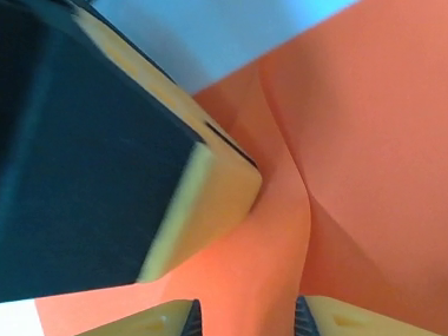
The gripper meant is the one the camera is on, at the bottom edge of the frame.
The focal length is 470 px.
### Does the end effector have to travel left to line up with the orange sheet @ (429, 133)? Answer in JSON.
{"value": false}

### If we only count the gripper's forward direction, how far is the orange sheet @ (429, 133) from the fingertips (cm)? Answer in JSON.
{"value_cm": 4.1}

